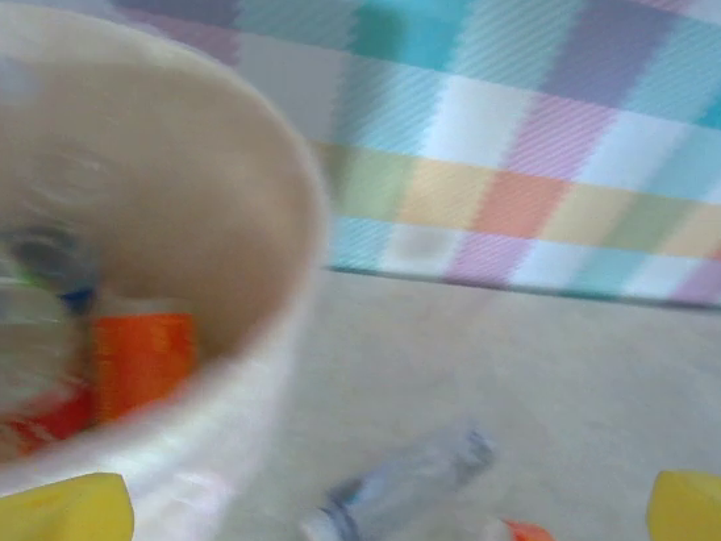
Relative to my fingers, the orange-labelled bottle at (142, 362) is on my left.
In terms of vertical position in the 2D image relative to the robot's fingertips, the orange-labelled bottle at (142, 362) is further up.
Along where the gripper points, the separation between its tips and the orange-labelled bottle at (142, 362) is 0.19 meters.
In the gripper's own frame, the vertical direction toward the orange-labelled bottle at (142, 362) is down.
